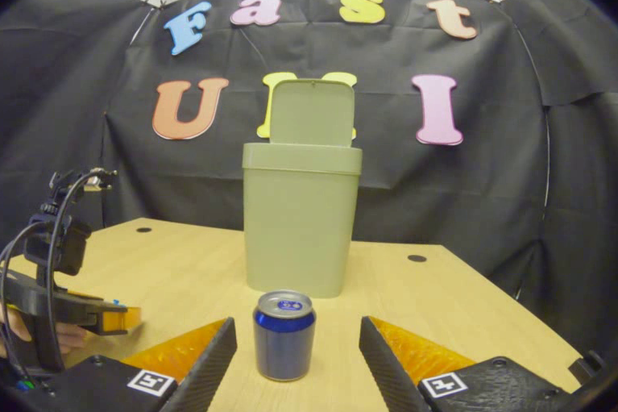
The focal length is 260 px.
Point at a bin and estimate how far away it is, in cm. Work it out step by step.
Position in the image: (301, 226)
Opposite edges: (243, 181), (357, 187)
Size in the image = sqrt((357 - 243)^2 + (187 - 181)^2) = 114 px
Actual size: about 18.8 cm
Distance from the camera = focal length * actual size / size in the image = 260 * 18.8 / 114 = 42.9 cm
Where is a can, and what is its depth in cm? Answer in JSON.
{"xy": [284, 335], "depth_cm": 21.1}
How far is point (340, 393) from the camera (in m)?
0.212
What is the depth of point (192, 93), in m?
0.858
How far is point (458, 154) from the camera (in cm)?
73.8
